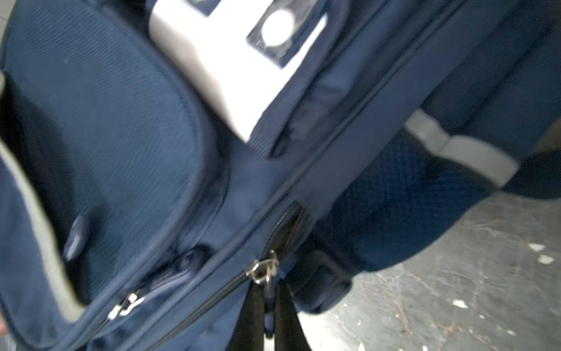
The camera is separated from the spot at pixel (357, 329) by 0.15 m.
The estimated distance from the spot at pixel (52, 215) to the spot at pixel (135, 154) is 0.06 m.
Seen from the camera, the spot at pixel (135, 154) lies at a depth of 0.09 m.
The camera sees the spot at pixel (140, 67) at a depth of 0.09 m.
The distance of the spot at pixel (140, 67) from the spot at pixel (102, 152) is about 0.04 m.
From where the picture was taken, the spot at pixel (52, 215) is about 0.10 m away.
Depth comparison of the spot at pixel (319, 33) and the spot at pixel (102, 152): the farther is the spot at pixel (102, 152).
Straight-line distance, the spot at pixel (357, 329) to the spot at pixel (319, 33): 0.19 m.
